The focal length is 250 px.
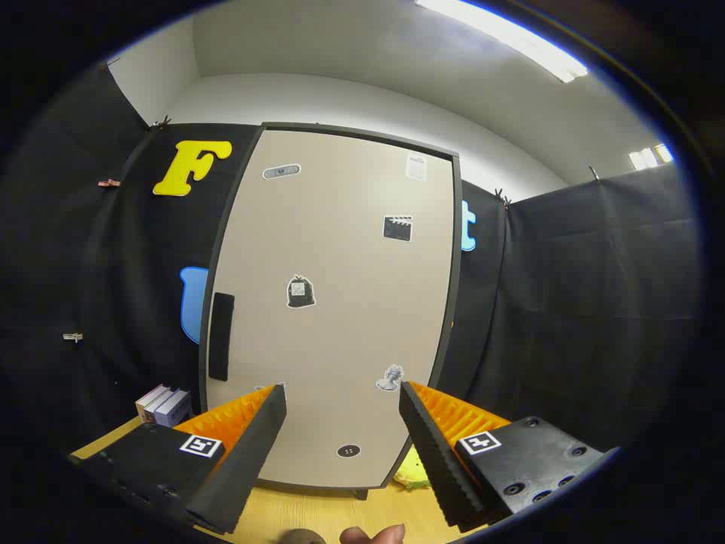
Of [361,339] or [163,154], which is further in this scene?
[163,154]

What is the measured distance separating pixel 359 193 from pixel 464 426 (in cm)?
36.3

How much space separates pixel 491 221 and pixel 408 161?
36.95 inches

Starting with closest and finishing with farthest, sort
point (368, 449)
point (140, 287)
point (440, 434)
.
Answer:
1. point (440, 434)
2. point (368, 449)
3. point (140, 287)

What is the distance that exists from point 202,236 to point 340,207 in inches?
25.62

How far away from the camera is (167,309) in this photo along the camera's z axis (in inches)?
25.47

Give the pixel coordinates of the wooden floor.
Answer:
(315,514)

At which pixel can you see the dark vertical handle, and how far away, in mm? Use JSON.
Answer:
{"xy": [220, 336], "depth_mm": 311}

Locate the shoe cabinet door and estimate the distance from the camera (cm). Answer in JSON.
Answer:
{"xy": [337, 302], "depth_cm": 34.8}

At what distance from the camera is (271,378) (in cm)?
31.9

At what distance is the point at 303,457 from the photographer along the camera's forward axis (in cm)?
31.2

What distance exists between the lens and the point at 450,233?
38.7cm

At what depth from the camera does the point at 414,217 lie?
38.0cm

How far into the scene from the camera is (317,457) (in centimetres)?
31.6

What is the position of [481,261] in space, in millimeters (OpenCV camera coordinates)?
(571, -60, 1093)

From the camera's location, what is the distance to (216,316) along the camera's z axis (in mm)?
313

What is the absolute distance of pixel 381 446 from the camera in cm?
33.4

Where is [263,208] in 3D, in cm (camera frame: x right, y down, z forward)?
(-14.7, -11.2, 34.4)

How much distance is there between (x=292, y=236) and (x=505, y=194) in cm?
135.8
